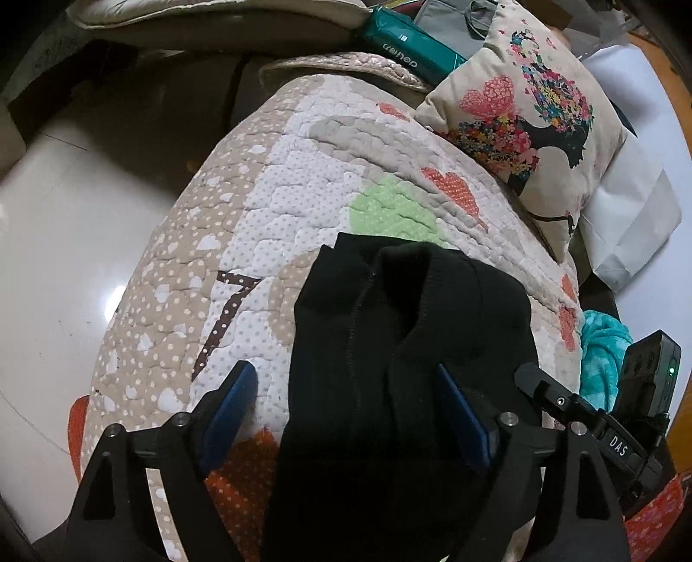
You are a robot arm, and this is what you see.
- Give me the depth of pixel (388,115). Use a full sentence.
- The distance between the camera and pixel (388,115) comes out to 10.0in.
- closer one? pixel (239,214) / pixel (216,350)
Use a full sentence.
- Measured from the camera, the closer of pixel (239,214) and pixel (216,350) is pixel (216,350).
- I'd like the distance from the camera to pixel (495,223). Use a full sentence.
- The distance between the camera and pixel (495,223) comes out to 11.6in.
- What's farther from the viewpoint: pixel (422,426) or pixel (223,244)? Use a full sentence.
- Of pixel (422,426) and pixel (223,244), the more remote from the camera is pixel (223,244).
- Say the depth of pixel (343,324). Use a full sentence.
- The depth at pixel (343,324) is 5.0in.
